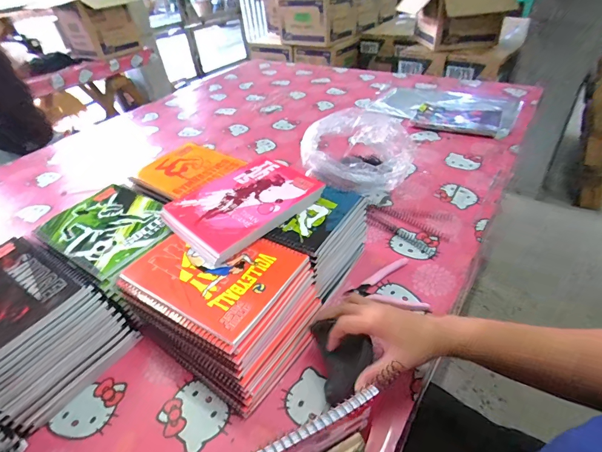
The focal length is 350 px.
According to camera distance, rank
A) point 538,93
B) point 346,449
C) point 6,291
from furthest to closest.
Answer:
1. point 538,93
2. point 6,291
3. point 346,449

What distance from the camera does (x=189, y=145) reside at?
72.9cm

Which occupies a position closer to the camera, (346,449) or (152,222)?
(346,449)

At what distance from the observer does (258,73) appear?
1.489m

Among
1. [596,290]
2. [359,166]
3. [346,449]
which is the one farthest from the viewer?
[596,290]

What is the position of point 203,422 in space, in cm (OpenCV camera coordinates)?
(-11.6, 23.4, 41.5)

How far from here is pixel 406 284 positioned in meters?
0.549

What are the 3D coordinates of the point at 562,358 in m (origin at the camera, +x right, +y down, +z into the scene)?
(0.268, 0.136, 0.356)

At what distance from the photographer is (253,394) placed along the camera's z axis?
0.402m

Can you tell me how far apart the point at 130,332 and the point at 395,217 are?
48.8 cm

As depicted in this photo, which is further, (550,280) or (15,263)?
(550,280)

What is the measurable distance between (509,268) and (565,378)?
1325 millimetres

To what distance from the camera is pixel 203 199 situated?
20.79 inches

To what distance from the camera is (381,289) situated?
1.799ft

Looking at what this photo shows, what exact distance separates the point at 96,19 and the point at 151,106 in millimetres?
1029

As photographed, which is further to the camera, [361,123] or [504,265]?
[504,265]

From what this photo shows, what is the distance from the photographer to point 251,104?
1.214 meters

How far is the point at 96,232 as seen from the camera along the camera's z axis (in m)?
0.528

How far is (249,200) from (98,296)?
236mm

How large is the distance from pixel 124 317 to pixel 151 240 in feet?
0.364

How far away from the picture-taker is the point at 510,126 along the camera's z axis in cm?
89.8

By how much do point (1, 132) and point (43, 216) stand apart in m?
0.949

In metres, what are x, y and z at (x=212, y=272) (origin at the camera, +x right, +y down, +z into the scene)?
(-0.113, 0.059, 0.446)
